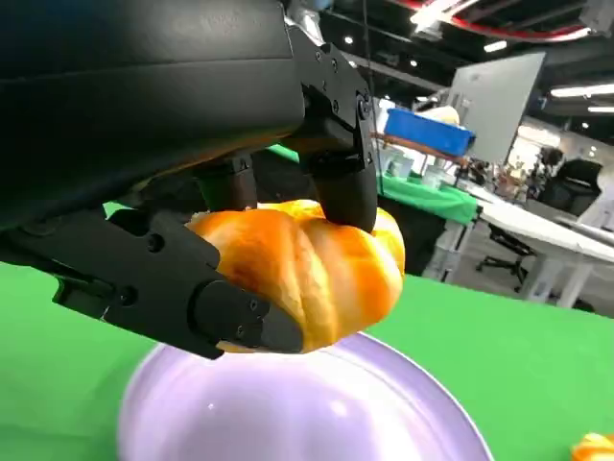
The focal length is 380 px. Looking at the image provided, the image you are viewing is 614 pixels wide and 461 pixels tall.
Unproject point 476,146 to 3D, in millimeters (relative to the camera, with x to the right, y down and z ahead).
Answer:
(585, -306, 1343)

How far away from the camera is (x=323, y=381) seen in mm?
258

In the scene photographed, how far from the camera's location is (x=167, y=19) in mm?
63

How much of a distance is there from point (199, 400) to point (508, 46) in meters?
6.63

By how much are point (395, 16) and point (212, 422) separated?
6177 millimetres

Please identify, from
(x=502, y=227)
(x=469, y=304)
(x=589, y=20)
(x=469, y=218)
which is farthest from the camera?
(x=589, y=20)

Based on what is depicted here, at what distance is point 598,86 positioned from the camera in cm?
484.2

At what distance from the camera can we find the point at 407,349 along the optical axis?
13.44 inches

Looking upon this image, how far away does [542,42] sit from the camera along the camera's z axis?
525.4 centimetres

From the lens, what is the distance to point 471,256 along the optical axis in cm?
359.7

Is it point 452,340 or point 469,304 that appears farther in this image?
point 469,304

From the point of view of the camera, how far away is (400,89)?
5.57 meters

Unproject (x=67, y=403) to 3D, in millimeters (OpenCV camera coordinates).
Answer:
(-127, 90, 194)

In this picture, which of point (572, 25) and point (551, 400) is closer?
point (551, 400)

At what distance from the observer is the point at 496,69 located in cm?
134.1

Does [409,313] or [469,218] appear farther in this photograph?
[469,218]

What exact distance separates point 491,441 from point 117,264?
0.901 feet

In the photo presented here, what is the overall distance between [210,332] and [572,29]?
6.54 metres

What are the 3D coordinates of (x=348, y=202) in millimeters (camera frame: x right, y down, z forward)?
(14, -11, 143)

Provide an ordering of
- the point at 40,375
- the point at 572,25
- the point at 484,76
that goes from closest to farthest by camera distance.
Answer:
1. the point at 40,375
2. the point at 484,76
3. the point at 572,25

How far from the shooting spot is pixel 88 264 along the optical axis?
73 mm

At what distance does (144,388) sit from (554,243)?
3.739ft

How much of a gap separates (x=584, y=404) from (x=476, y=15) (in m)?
6.20
